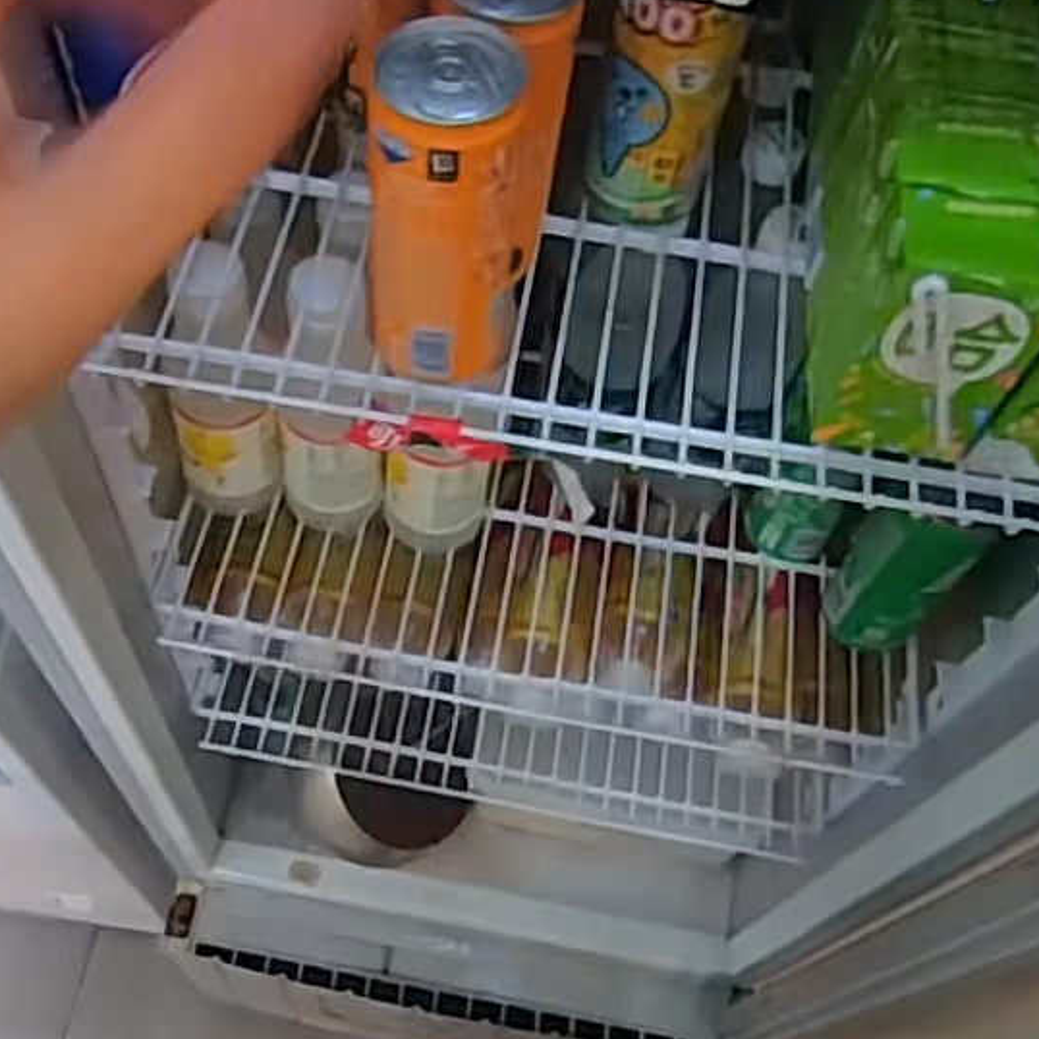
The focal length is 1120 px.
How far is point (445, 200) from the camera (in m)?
0.42
